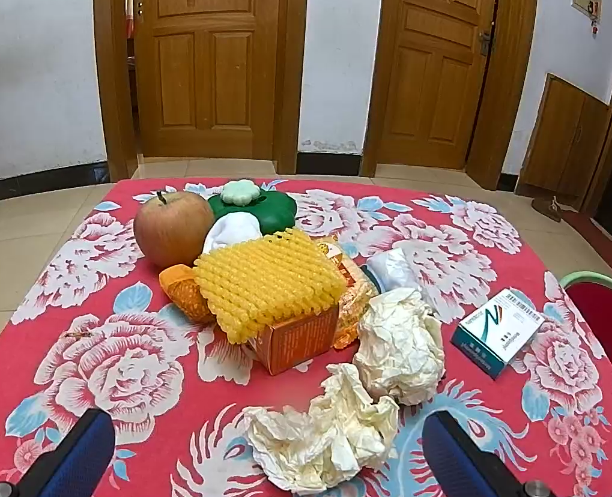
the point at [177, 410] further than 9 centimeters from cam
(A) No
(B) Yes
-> B
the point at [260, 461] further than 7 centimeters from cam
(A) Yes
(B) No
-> A
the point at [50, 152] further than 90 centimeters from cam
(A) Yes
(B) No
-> A
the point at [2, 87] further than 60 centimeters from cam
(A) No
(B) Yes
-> B
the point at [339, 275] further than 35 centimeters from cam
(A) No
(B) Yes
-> A
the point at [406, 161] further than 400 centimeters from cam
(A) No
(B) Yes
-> A
